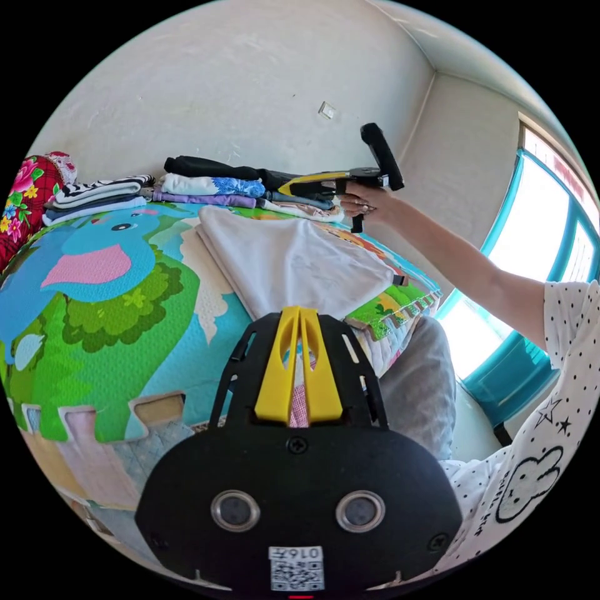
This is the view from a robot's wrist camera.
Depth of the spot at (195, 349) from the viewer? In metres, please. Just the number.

0.127

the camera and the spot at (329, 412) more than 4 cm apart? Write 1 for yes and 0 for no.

1

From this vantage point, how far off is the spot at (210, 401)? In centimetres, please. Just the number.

10.6

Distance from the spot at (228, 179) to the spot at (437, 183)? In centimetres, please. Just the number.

168.6

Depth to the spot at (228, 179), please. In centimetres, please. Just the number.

47.6

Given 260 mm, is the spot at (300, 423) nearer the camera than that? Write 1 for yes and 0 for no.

1

